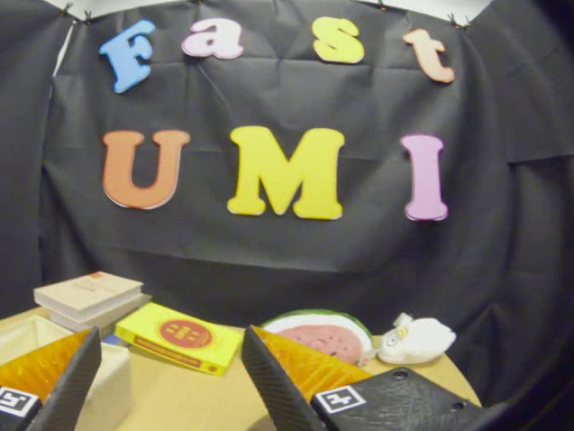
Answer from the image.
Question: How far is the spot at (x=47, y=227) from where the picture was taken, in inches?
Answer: Estimated at 33.5 inches.

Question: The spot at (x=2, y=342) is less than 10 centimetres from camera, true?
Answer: no

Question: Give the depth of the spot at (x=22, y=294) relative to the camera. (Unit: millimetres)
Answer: The camera is 751 millimetres from the spot at (x=22, y=294).

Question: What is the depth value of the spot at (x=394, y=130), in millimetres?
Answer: Somewhere near 902 millimetres.

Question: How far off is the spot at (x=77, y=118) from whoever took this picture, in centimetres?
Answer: Roughly 85.4 centimetres from the viewpoint.

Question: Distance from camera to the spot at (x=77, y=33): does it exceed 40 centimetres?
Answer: yes

